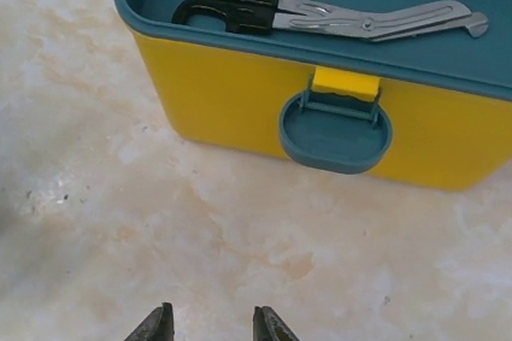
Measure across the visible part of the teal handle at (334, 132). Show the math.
Physical size ≈ 4.8 cm
Edges: (280, 126), (391, 139)
Apparent size = sqrt((391 - 280)^2 + (139 - 126)^2) = 112 px
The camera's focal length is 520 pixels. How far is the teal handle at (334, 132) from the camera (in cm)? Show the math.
Depth = focal length * physical size / apparent size = 520 * 4.8 / 112 = 22.3 cm
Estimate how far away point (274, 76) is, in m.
0.234
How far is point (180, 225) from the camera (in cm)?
33.7
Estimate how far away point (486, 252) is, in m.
0.323
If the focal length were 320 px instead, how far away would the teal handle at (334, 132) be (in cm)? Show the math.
Depth = focal length * physical size / apparent size = 320 * 4.8 / 112 = 13.7 cm
